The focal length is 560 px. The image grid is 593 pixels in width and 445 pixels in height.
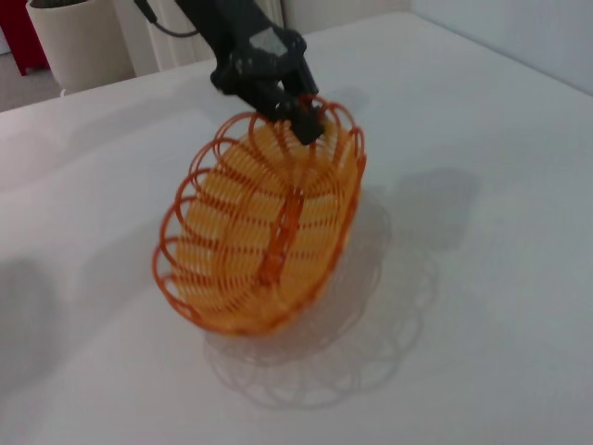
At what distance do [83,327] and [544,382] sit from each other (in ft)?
0.891

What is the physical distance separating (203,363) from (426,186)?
0.222m

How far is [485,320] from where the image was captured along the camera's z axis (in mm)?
323

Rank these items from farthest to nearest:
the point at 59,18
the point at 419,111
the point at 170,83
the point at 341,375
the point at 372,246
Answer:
the point at 59,18 > the point at 170,83 > the point at 419,111 > the point at 372,246 > the point at 341,375

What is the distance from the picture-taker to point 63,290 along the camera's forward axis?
0.393m

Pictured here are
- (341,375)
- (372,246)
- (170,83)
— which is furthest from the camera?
(170,83)

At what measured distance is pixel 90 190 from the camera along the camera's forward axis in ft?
1.637

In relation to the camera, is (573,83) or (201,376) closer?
(201,376)

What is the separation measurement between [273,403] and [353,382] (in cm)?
4.3

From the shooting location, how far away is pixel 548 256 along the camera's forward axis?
1.180 ft

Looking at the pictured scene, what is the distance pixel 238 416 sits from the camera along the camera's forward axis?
0.291 meters

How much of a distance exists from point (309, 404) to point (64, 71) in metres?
1.804

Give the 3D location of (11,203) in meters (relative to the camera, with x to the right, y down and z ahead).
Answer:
(-0.256, -0.018, 0.499)

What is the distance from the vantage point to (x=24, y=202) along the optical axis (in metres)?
0.498

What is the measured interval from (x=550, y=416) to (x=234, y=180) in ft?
0.847

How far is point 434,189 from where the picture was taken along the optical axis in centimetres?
43.6

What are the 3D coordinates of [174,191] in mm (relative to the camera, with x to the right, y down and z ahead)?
(-110, -28, 481)

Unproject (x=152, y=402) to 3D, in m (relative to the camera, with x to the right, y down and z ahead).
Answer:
(-0.081, 0.097, 0.305)

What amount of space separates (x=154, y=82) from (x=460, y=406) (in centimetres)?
55.7

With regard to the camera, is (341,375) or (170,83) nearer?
(341,375)

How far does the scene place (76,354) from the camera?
1.119 feet

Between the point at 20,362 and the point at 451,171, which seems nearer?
the point at 20,362

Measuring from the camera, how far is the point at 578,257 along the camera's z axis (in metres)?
0.356
